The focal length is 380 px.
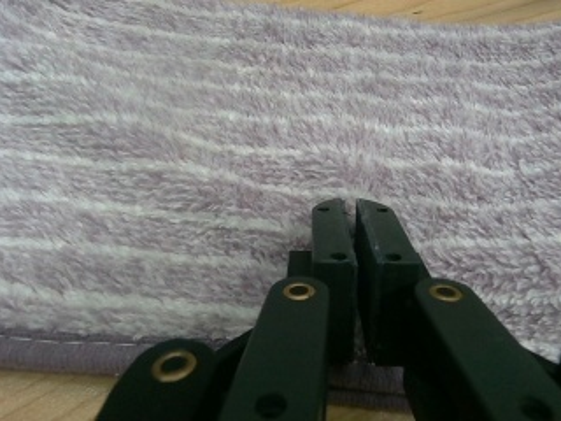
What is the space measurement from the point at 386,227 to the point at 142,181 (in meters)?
0.083

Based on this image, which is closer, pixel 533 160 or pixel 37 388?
pixel 37 388

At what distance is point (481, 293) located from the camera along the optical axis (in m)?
0.102

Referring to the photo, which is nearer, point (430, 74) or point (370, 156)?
point (370, 156)

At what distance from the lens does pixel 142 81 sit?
16.5 centimetres

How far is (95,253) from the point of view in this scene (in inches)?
4.50

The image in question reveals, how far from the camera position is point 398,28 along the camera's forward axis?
6.87 inches

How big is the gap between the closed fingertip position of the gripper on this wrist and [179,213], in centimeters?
5.2

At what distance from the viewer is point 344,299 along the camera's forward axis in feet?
0.256

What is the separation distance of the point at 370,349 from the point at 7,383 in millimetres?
89

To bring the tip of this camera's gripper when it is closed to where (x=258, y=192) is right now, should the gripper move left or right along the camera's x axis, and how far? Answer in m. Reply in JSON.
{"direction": "left", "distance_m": 0.026}

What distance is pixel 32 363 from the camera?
10.0cm

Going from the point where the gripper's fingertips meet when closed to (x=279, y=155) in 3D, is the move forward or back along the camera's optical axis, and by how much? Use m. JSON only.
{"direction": "forward", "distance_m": 0.030}

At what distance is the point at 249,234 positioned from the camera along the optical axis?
118mm

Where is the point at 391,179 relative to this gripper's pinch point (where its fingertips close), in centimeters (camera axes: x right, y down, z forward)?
(2.0, -1.3, 2.1)

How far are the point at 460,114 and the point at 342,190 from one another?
0.069 m

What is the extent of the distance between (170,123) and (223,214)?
5.0 cm

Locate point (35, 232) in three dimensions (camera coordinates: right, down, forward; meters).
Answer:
(-0.072, 0.006, 0.118)

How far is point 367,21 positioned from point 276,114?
67mm

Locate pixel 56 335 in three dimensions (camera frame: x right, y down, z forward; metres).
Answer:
(-0.057, 0.032, 0.103)

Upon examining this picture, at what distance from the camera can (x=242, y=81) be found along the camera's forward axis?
166 millimetres

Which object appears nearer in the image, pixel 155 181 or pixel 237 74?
pixel 155 181

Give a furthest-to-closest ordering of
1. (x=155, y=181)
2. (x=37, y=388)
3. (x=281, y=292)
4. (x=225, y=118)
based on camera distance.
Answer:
(x=225, y=118)
(x=155, y=181)
(x=37, y=388)
(x=281, y=292)

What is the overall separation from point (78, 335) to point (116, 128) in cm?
7.6

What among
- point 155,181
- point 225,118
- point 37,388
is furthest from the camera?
point 225,118

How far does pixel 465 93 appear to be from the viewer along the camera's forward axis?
6.30 inches

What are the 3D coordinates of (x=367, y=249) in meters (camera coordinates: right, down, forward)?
(0.020, 0.009, 0.085)
